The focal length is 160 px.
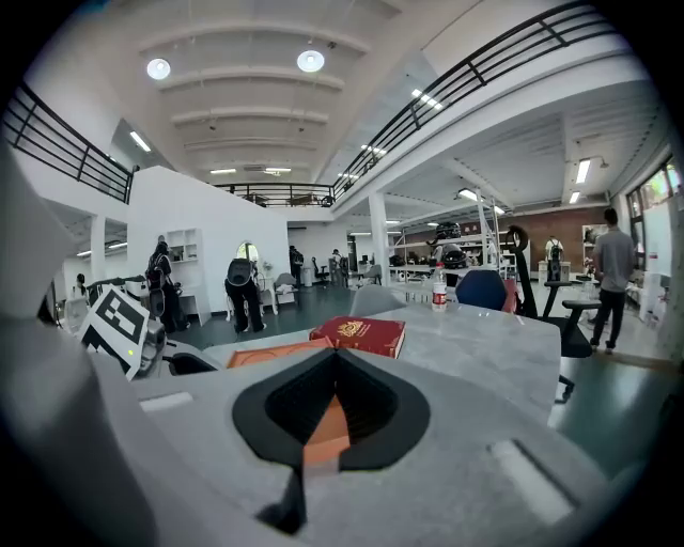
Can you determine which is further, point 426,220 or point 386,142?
point 386,142

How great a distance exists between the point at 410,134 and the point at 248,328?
424.8 centimetres

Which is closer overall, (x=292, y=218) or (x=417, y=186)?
(x=417, y=186)

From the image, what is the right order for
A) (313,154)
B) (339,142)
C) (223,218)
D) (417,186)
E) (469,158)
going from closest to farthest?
(469,158)
(223,218)
(417,186)
(339,142)
(313,154)

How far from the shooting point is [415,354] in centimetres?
39.5

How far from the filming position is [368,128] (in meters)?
4.356

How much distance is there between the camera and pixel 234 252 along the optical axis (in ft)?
9.907

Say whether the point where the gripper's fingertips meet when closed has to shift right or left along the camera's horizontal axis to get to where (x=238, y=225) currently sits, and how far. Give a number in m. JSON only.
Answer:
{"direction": "left", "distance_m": 2.135}

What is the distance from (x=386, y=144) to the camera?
2836 mm

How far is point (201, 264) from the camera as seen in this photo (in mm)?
2675

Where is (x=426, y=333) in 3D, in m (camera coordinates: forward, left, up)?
(0.491, -0.296, -0.216)

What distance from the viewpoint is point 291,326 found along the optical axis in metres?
2.460

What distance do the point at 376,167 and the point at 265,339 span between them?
131.37 inches

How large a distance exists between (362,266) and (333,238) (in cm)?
140.0

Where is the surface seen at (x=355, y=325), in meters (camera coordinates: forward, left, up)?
(0.534, -0.052, -0.188)

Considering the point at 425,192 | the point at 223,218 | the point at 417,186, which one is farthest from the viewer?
the point at 425,192

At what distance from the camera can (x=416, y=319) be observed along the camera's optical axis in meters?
0.612

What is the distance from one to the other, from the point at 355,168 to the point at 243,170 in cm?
562.9

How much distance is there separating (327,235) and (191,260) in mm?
4019

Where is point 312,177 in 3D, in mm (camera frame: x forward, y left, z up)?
(7158, 1334, 4500)

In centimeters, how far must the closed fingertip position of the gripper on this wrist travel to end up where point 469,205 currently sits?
238.1

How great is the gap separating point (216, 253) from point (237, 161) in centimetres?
565.5

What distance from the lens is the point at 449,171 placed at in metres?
2.544

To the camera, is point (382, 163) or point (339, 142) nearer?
point (382, 163)

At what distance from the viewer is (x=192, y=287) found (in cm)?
243.5

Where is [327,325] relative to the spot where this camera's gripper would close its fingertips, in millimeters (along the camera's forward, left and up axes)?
(440, 37, -139)

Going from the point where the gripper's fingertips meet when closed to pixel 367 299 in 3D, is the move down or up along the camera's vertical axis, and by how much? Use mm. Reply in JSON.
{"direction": "down", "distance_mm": 146}
